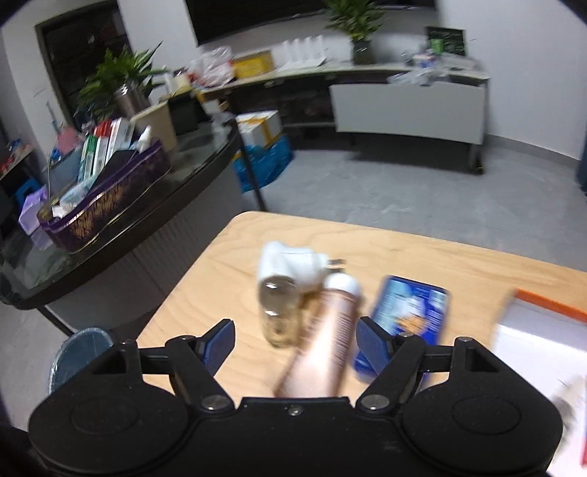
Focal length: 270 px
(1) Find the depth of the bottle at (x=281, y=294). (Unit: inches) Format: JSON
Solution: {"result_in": 8.2}
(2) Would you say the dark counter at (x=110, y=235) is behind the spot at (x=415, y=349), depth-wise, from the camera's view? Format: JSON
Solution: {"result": true}
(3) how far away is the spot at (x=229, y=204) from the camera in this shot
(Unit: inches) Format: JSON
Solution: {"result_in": 23.6}
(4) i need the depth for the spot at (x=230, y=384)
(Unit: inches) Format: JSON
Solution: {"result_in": 8.2}
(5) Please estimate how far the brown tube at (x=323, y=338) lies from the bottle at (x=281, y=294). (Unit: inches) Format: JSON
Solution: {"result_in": 1.8}
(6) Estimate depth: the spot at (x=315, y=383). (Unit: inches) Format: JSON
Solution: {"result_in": 7.2}
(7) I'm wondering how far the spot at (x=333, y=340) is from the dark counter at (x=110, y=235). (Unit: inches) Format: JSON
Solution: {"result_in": 12.4}
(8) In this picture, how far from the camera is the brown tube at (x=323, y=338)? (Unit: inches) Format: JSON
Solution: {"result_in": 7.8}
